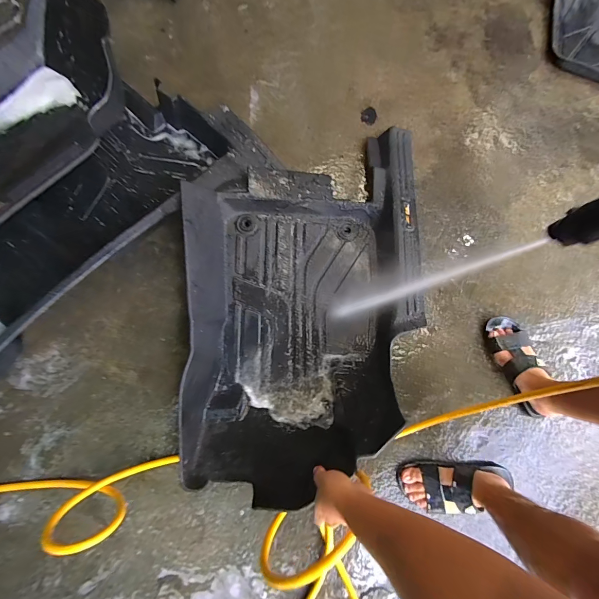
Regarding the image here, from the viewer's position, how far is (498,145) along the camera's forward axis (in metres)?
1.08

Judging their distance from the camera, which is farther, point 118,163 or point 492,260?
point 118,163

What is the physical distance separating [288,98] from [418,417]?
3.643 ft

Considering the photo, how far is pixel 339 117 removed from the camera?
112.7cm

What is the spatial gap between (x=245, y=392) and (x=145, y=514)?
0.38 metres

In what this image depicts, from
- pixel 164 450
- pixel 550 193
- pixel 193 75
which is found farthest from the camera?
pixel 193 75

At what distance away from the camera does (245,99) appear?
113.3cm

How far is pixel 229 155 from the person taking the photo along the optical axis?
0.96 metres

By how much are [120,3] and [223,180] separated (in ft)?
3.73

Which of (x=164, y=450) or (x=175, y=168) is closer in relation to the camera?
(x=164, y=450)

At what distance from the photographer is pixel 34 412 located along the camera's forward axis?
0.89 metres

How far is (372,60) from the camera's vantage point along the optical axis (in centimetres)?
115.4

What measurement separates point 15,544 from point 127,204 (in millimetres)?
947

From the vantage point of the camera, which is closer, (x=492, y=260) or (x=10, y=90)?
(x=492, y=260)

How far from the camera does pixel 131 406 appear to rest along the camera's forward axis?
89.7cm

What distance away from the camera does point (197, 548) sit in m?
0.81

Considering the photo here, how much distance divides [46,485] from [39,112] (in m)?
1.18

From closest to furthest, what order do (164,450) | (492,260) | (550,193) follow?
(492,260) → (164,450) → (550,193)

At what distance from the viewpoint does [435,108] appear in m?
1.12

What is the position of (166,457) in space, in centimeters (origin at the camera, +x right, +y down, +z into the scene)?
(-34.6, 41.4, 86.0)

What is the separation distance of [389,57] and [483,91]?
34.6 centimetres

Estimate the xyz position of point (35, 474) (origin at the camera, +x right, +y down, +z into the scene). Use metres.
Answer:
(-0.678, 0.448, 0.844)

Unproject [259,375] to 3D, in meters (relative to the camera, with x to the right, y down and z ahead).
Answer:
(-0.110, 0.209, 0.899)
